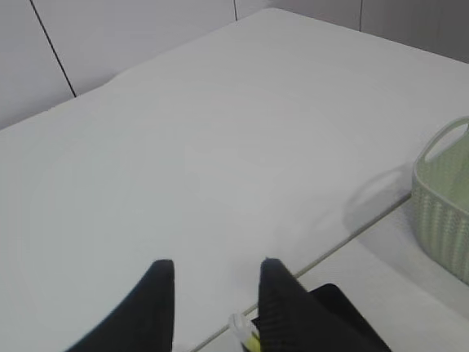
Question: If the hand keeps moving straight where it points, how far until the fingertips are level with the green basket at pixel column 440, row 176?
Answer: 10.5 in ahead.

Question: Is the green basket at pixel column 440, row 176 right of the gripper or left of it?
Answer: Pretty sure it's right.

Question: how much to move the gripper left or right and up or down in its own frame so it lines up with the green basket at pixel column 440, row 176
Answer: It's 8.6 in to the right and 2.3 in down in the gripper's frame.

